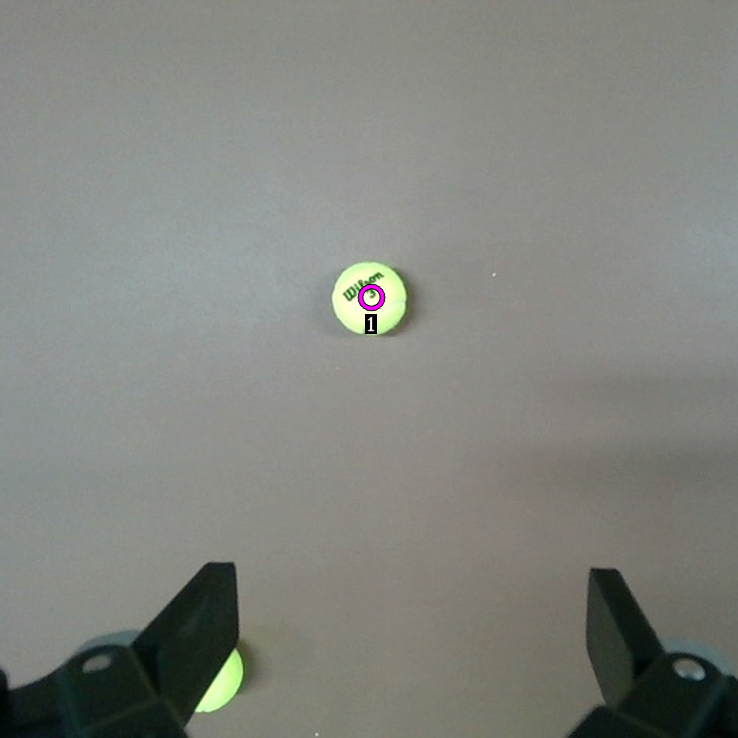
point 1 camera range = 0.538 m.
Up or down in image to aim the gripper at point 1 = Up.
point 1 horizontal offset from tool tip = 0.062 m to the left.
